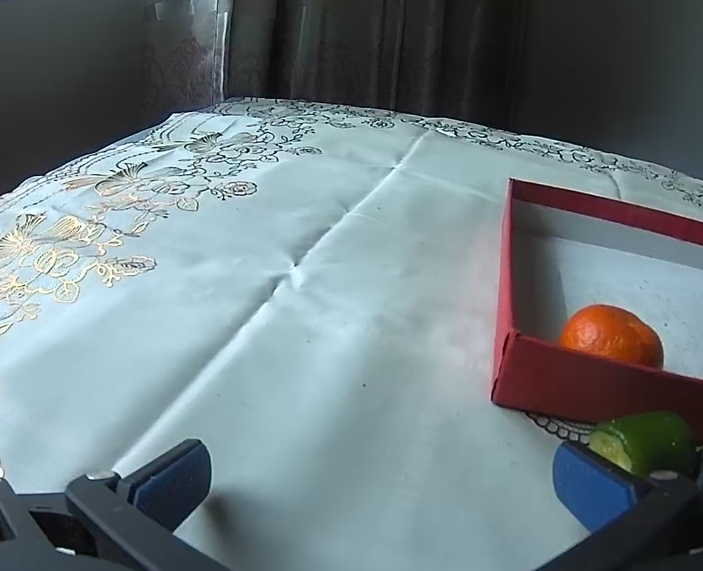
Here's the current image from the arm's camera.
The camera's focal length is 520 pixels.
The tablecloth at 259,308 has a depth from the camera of 24.1 cm.
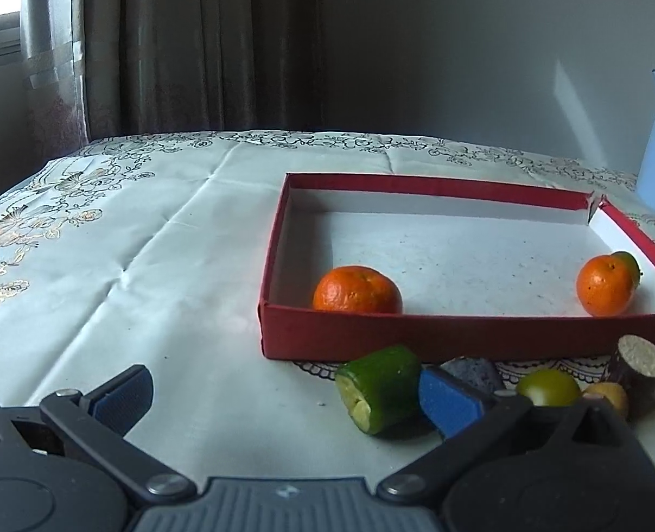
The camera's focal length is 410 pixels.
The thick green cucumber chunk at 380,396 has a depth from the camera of 15.1 cm.
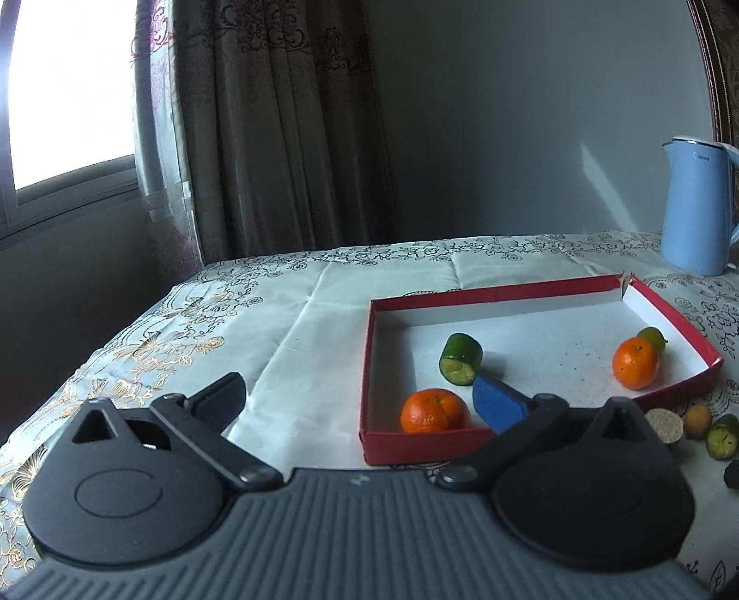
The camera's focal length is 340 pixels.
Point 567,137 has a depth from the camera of 88.4 cm.
